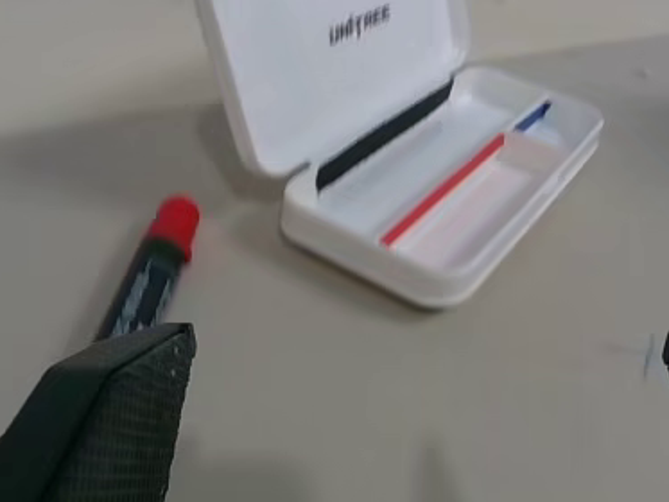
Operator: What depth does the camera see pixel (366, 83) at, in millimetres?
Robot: Depth: 302 mm.
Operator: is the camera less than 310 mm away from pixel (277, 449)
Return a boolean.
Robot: True
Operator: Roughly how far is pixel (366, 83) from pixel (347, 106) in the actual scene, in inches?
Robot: approx 0.7 in
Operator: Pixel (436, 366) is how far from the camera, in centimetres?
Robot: It's 21.6 cm away.
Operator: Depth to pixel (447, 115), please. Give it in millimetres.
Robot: Depth: 343 mm.
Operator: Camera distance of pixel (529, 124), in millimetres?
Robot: Roughly 344 mm.
